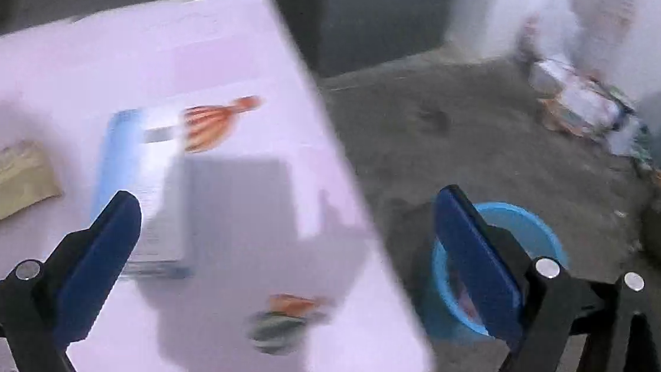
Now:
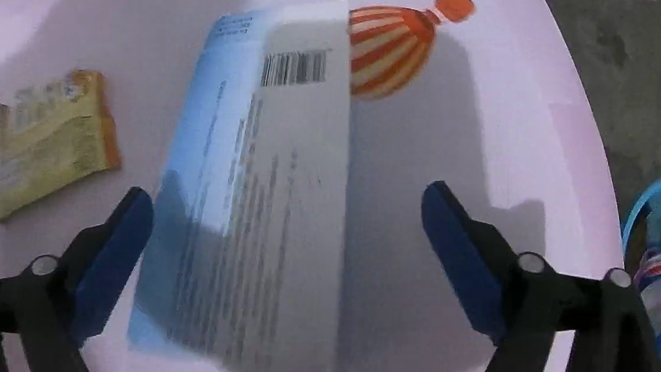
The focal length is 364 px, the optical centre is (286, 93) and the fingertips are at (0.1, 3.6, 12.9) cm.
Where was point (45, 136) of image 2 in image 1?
[6, 179]
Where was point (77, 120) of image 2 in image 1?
[31, 169]
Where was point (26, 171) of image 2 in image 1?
out of view
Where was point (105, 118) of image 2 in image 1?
[49, 168]
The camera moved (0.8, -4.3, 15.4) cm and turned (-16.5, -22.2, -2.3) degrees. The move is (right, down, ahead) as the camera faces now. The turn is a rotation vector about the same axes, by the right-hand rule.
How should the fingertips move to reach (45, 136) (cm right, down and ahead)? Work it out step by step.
Same point in image 1: (6, 179)
Lens distortion: too large to triangulate
Depth by eye: about 18.7 cm
Right of the camera: about -14.8 cm
Down from the camera: about 2.6 cm
From the fingertips = (right, down, depth) - fingertips = (-14.8, 2.6, 18.7) - (0.1, 3.6, 12.9) = (-14.9, -1.0, 5.8) cm
Between the fingers? no
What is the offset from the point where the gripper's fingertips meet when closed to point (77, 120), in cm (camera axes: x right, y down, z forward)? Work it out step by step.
Same point in image 1: (31, 169)
Lens distortion: too large to triangulate
Depth by eye: about 18.8 cm
Right of the camera: about -12.2 cm
Down from the camera: about 1.6 cm
From the fingertips = (right, down, depth) - fingertips = (-12.2, 1.6, 18.8) - (0.1, 3.6, 12.9) = (-12.3, -2.0, 5.9) cm
Between the fingers? no
